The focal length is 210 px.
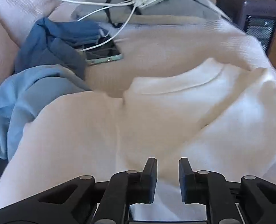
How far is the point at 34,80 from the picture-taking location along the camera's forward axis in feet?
0.863

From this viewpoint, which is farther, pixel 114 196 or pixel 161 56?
pixel 161 56

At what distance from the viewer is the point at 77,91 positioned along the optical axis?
0.856 feet

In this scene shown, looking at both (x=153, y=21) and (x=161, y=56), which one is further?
(x=153, y=21)

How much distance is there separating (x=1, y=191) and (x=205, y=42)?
18.40 inches

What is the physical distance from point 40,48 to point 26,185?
0.376 meters

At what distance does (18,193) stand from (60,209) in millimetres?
125

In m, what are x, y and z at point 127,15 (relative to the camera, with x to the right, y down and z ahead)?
(-0.032, -0.244, 0.507)

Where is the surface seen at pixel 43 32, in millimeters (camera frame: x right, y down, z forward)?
(-234, -191, 463)

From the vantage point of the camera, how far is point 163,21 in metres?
0.523

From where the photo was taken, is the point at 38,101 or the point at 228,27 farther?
the point at 228,27

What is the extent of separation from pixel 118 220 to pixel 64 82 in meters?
0.221

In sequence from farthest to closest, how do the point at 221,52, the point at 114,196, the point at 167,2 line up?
the point at 167,2, the point at 221,52, the point at 114,196

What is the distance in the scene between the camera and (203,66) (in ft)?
1.162

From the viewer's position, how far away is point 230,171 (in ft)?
0.778

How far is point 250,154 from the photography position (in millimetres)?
245

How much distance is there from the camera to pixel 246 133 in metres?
0.271

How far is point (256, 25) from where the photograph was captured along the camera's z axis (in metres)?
0.786

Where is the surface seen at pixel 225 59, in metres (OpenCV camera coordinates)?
(0.172, -0.107, 0.398)

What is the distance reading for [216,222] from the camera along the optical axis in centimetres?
5.8

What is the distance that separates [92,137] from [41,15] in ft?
1.678

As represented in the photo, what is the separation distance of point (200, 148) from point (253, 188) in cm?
18.6

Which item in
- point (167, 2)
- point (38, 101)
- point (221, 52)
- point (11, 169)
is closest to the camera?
point (11, 169)
